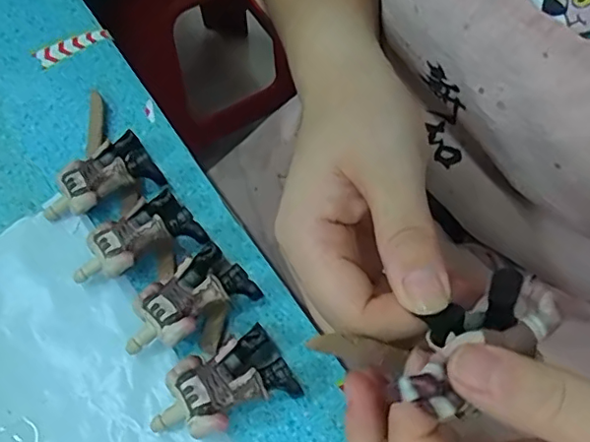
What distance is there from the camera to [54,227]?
278mm

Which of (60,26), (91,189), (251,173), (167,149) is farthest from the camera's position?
(251,173)

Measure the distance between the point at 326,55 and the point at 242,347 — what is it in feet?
0.42

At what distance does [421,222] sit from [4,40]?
0.29 meters

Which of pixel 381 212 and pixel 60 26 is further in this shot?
pixel 60 26

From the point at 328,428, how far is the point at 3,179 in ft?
0.69

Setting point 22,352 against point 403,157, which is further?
point 22,352

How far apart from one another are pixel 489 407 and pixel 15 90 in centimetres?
30.2

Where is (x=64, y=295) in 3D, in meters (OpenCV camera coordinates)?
(-0.110, 0.036, 0.259)

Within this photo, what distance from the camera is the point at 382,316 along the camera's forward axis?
184mm

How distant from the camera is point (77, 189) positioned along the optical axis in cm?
27.2

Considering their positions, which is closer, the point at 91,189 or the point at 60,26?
the point at 91,189

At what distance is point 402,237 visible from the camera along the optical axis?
0.18 metres

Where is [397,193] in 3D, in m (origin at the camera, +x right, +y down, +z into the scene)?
(0.034, -0.009, 0.187)

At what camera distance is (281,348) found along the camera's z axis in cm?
25.4

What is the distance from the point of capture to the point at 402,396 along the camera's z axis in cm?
16.2

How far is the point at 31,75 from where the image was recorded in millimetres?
325

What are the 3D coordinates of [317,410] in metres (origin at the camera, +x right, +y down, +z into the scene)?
(0.010, 0.083, 0.240)

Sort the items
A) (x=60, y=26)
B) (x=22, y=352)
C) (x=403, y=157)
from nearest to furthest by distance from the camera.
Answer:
(x=403, y=157) → (x=22, y=352) → (x=60, y=26)

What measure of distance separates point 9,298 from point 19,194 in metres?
0.06

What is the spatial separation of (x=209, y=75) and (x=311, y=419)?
111.8cm

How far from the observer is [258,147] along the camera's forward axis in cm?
48.5

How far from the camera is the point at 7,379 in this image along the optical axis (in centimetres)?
23.9
